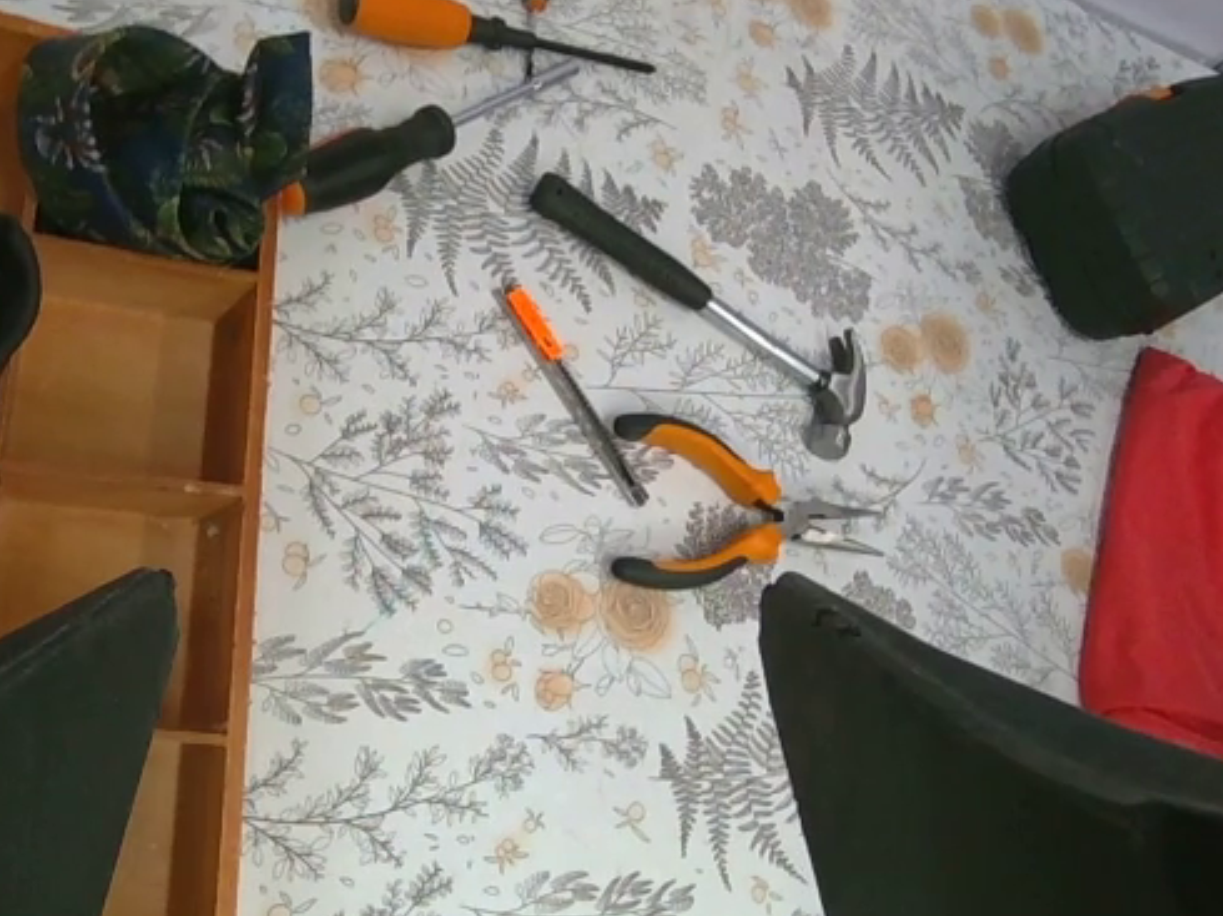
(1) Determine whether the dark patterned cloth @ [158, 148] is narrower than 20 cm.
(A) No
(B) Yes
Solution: B
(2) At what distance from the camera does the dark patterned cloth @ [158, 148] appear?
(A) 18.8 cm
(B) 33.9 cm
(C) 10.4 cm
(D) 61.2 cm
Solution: B
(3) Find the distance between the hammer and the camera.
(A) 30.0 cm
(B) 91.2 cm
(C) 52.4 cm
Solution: C
